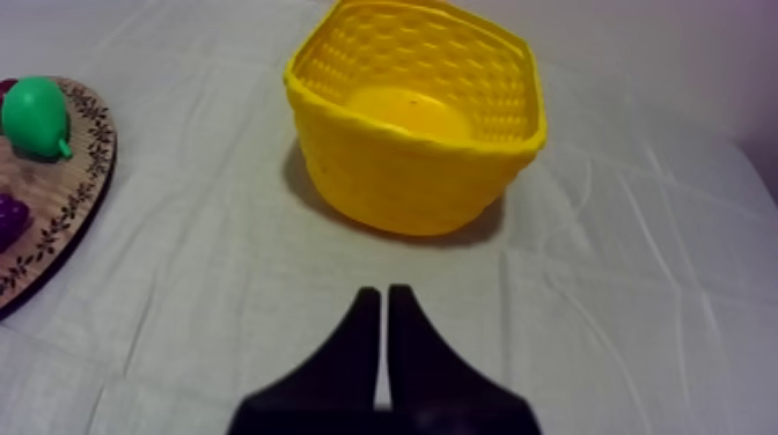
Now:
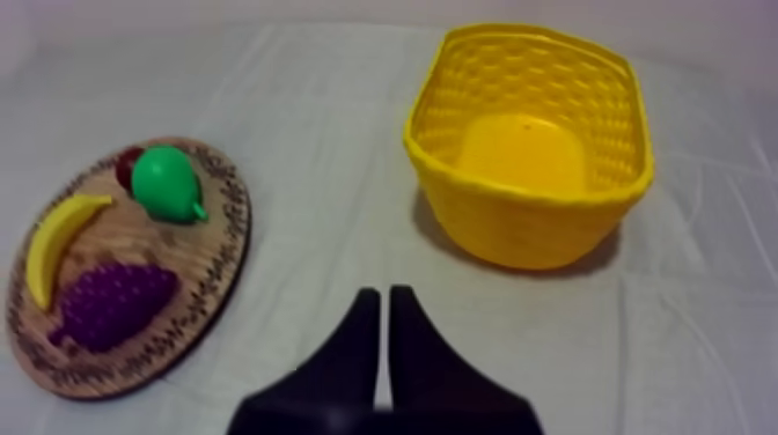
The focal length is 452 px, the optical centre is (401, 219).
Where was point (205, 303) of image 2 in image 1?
[54, 241]
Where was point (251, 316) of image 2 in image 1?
[101, 260]
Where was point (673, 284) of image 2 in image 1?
[559, 265]
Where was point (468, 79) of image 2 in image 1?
[358, 45]
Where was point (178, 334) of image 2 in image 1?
[21, 273]
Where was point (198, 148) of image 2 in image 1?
[75, 88]
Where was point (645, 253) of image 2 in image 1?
[529, 233]
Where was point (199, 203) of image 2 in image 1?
[66, 140]
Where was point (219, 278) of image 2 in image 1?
[72, 216]
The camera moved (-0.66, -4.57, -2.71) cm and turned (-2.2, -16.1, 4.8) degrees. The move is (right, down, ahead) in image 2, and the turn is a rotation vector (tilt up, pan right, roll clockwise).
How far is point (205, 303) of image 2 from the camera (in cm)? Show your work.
Match in image 1: (54, 241)
Lens distortion: too large to triangulate
Depth by eye ~ 33.9 cm
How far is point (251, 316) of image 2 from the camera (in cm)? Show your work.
Match in image 1: (101, 260)
Lens distortion: too large to triangulate
Depth by eye ~ 34.1 cm
